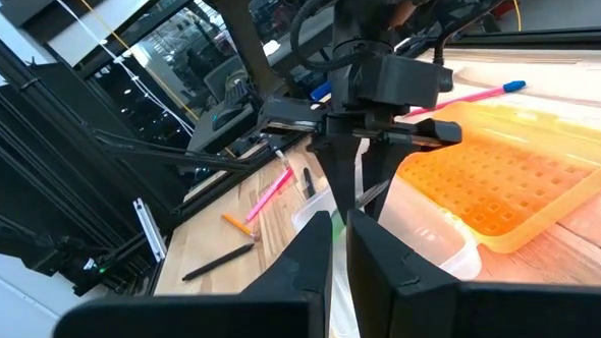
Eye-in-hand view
Query: Who's closer to the camera, pixel (162, 240) or pixel (185, 120)?
Result: pixel (162, 240)
Query: Please tell me whether pixel (586, 100) or pixel (529, 239) is farther from the camera.
Result: pixel (586, 100)
Query: Quick one: how much further out is pixel (112, 176) than pixel (470, 207) in cm? Number only.
Result: 39.2
Query: Say the depth of pixel (195, 29). [cm] Number only.
Result: 348.2
